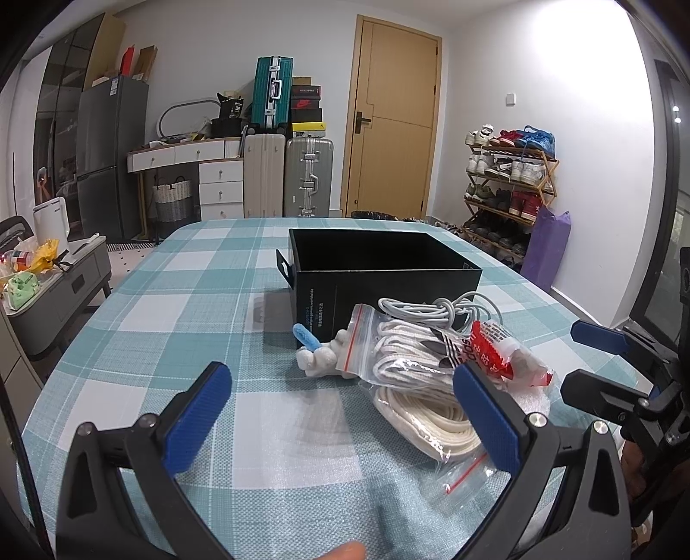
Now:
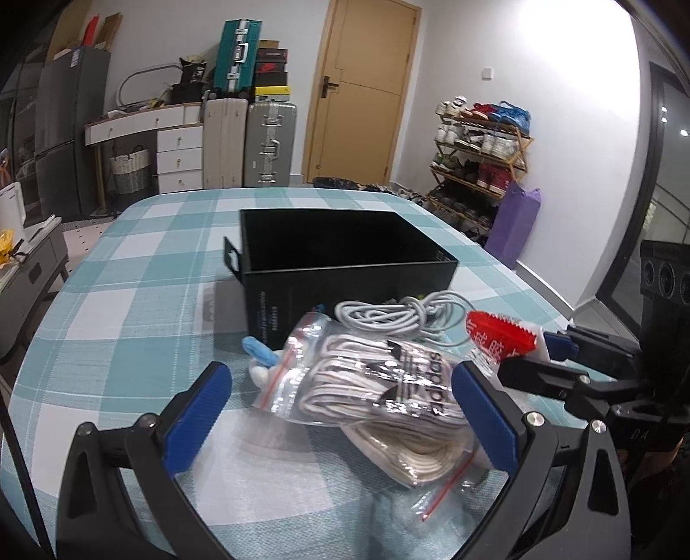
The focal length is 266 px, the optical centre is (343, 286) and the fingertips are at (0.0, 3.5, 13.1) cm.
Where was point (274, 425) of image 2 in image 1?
[314, 405]
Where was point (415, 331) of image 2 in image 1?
[446, 326]
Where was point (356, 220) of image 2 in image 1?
[392, 239]
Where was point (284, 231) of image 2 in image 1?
[329, 249]
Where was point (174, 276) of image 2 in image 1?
[225, 286]
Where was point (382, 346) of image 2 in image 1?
[427, 330]
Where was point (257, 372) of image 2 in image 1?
[304, 354]
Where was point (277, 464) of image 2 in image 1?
[314, 438]
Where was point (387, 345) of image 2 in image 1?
[430, 330]
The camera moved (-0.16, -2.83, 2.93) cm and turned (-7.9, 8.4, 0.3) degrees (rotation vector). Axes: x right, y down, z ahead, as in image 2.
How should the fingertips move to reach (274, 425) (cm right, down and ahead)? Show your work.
Match in image 1: (314, 405)
Lens distortion: too large to triangulate
Depth ≈ 14.7 cm
Right of the camera ≈ -4.4 cm
Down from the camera ≈ 8.8 cm
From the fingertips = (right, down, depth) - fingertips = (-4.4, 8.8, 14.7) - (0.0, 3.5, 13.1) = (-4.4, 5.3, 1.6) cm
Between the fingers? no
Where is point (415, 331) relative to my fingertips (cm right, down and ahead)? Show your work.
Match in image 1: (446, 326)
Lens distortion: small
With the camera's turn undone = (446, 326) rotated by (7.9, -8.4, -0.3) degrees = (402, 288)
Disparity in y = 288 - 331 = -43 px
Pixels from centre = 288 - 286 = 2 px
Depth = (focal length · move down - pixels from centre · move ahead) / disparity = (266 · (-2.83) - 2 · 2.93) / (-43) = (-752.78 - 5.86) / (-43) = -758.64 / (-43) = 17.6 cm
Right of the camera ≈ 5.0 cm
Down from the camera ≈ 3.1 cm
From the fingertips = (right, down, depth) - fingertips = (5.0, 3.1, 17.6) - (0.0, 3.5, 13.1) = (5.0, -0.4, 4.5) cm
Between the fingers? no
